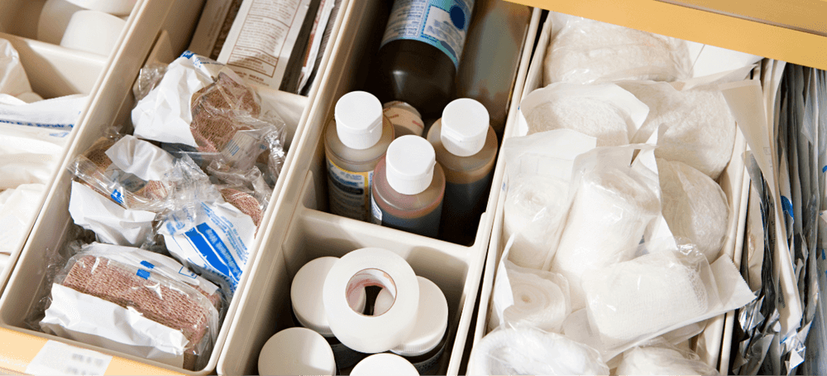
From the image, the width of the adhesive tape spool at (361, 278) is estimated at 0.07 m.
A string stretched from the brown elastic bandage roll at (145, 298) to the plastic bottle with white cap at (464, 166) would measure 0.23 m.
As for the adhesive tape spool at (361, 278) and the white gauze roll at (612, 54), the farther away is the white gauze roll.
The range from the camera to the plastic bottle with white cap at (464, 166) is 0.46 m.
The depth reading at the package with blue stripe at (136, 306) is 0.40 m.
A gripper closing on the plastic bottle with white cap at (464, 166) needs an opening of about 0.04 m.
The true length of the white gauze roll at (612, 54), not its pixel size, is 0.11 m.
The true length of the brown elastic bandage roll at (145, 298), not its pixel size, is 0.09 m.
